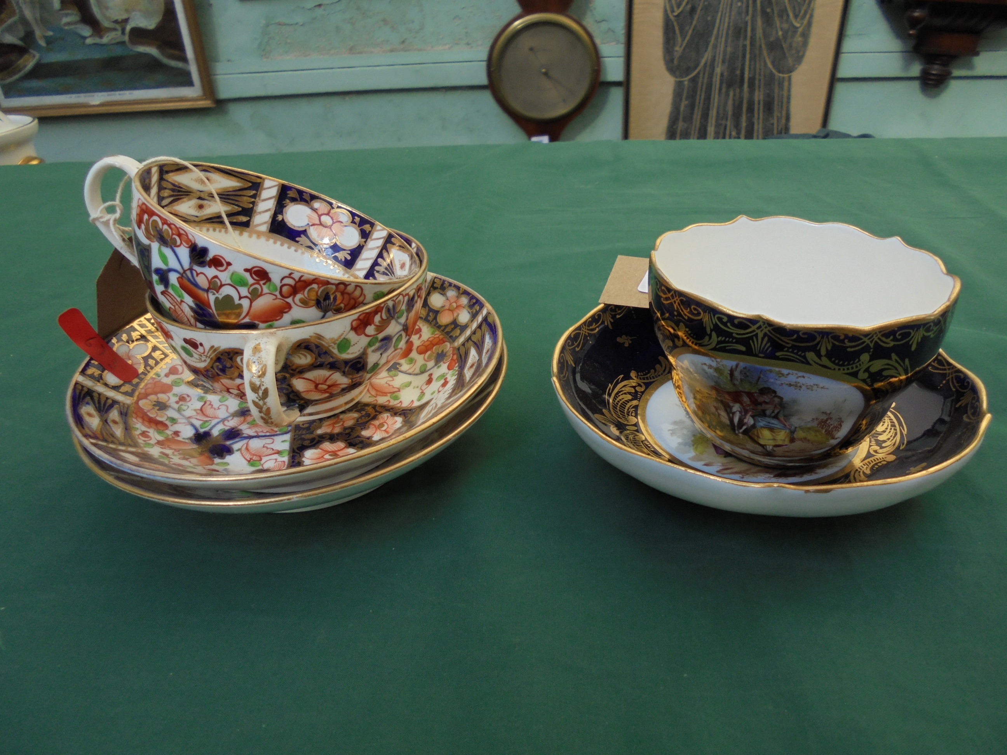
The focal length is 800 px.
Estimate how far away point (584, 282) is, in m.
0.389
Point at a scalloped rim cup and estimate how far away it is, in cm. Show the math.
Position in the image: (805, 273)
Opposite edges: (650, 255), (959, 288)
Size in the image = √((959 − 650)² + (288 − 255)²) = 311 px
True size ≈ 10.8 cm
Depth = focal length × true size / size in the image = 800 × 10.8 / 311 = 27.8 cm
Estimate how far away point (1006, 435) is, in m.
0.266
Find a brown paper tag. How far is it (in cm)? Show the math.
Position in the image: (119, 295)
Opposite edges: (110, 337), (124, 257)
Size in the image = √((124 − 110)² + (337 − 257)²) = 81 px
True size ≈ 2.9 cm
Depth = focal length × true size / size in the image = 800 × 2.9 / 81 = 28.6 cm
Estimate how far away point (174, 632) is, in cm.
20.9
